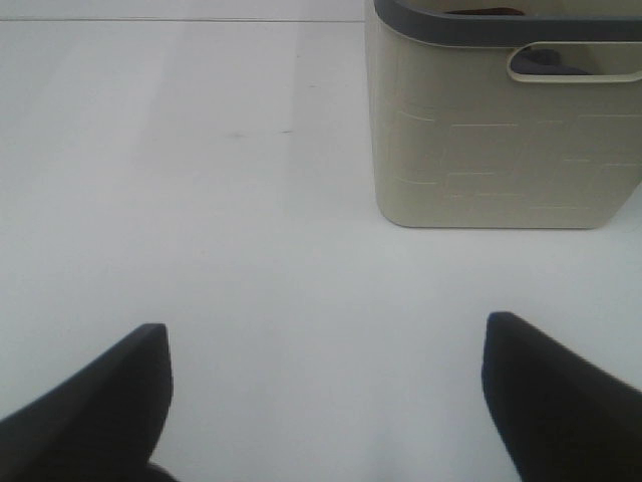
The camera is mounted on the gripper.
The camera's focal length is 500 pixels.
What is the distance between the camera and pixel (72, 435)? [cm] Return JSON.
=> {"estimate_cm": 8}
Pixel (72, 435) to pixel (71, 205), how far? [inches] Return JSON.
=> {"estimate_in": 18}
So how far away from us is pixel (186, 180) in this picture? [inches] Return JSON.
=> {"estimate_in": 20}
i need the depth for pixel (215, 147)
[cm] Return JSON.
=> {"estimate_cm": 54}
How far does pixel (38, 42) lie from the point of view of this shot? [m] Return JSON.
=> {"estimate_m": 0.68}
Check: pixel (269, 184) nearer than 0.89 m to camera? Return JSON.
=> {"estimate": true}
